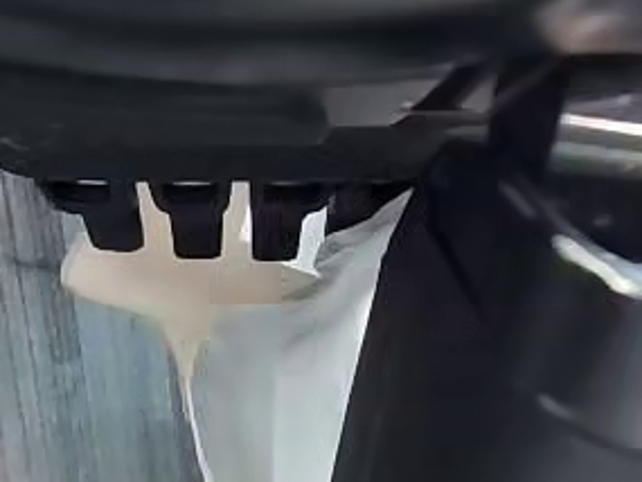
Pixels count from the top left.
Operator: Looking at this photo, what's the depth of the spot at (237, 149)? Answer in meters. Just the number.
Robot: 0.079
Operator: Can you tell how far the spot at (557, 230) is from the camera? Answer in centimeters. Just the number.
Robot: 5.2
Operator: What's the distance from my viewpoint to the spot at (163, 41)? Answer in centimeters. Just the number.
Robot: 5.3
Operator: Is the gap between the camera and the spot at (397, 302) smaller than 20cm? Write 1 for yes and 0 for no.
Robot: 1
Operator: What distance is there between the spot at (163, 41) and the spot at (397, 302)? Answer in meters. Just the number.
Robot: 0.032
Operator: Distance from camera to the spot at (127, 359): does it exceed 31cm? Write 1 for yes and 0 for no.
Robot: 1
